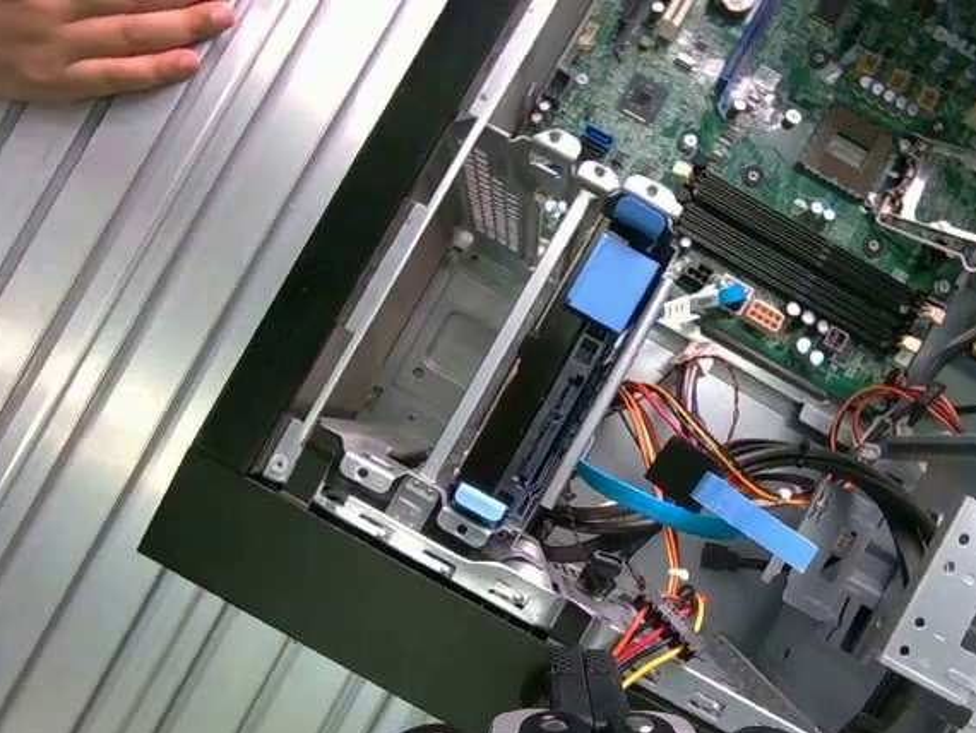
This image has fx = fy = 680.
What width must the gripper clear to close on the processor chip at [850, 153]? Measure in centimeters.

It measures about 4.2 cm.

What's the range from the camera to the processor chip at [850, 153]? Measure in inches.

Somewhere near 14.3 in.

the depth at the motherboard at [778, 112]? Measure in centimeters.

Approximately 36.3 cm.

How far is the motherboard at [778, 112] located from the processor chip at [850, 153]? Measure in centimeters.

Roughly 4.5 cm in a straight line.

